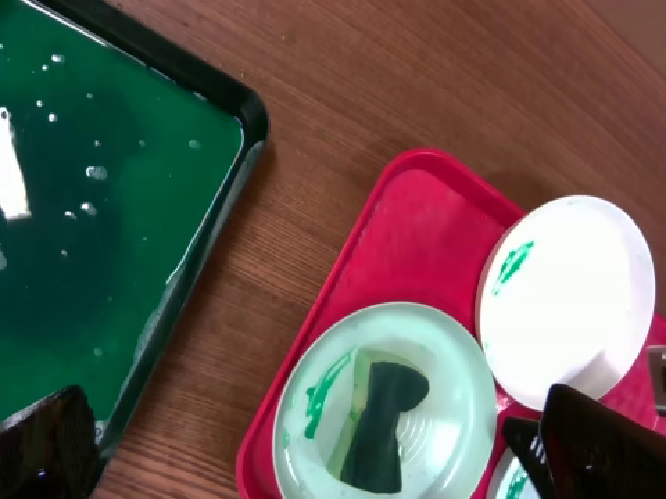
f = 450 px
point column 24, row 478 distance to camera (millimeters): 74
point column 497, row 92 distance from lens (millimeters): 395
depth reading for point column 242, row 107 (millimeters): 291
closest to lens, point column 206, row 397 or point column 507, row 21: point column 206, row 397
